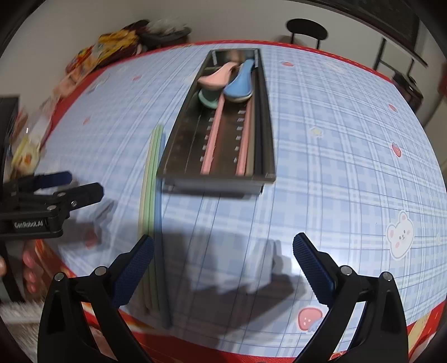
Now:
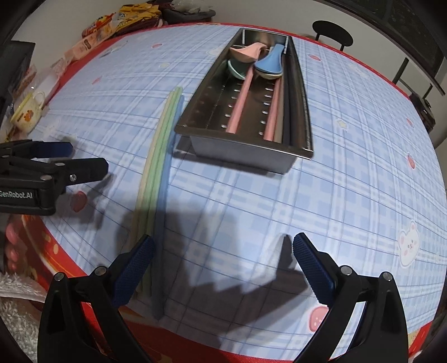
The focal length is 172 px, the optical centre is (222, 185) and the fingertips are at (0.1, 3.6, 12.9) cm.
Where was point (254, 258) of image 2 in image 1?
[239, 272]
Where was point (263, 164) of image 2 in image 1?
[239, 190]
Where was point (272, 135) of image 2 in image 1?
[244, 162]
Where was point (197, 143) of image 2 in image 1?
[178, 181]
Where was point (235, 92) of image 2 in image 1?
[209, 122]
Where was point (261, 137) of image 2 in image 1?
[235, 165]
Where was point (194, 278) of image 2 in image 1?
[192, 291]
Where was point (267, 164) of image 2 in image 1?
[242, 189]
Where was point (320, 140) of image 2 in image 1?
[293, 154]
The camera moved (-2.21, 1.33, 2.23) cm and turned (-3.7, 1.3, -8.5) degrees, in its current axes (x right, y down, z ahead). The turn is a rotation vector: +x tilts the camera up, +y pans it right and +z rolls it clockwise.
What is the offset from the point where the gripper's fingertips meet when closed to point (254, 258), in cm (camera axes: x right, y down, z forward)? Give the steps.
Match in image 1: (239, 272)
Lens distortion: small
Without the rotation = (239, 272) rotated by (3.7, -1.3, 8.5) degrees = (223, 260)
Disparity in x = 223 - 254 = -31 px
Pixels from centre = 223 - 222 = 1 px
Depth = (focal length * move right - pixels from centre * move ahead) / disparity = (172 * (-2.21) - 1 * 2.23) / (-31) = (-380.12 - 2.23) / (-31) = -382.35 / (-31) = 12.3 cm
Right of the camera: about 2.4 cm
Down from the camera: about 5.6 cm
From the fingertips = (right, down, depth) - fingertips = (2.4, 5.6, 12.3) - (0.1, 3.6, 12.9) = (2.3, 2.0, -0.6) cm
Between the fingers? maybe
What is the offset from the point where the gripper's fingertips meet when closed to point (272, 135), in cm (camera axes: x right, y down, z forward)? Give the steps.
Match in image 1: (244, 162)
Lens distortion: small
Without the rotation = (244, 162) rotated by (3.7, -1.3, 8.5) degrees = (244, 154)
Disparity in x = 244 - 272 = -28 px
Pixels from centre = 244 - 222 = 22 px
Depth = (focal length * move right - pixels from centre * move ahead) / disparity = (172 * (-2.21) - 22 * 2.23) / (-28) = (-380.12 - 49.06) / (-28) = -429.18 / (-28) = 15.3 cm
Right of the camera: about 4.7 cm
Down from the camera: about -4.7 cm
From the fingertips = (right, down, depth) - fingertips = (4.7, -4.7, 15.3) - (0.1, 3.6, 12.9) = (4.6, -8.3, 2.4) cm
Between the fingers? no
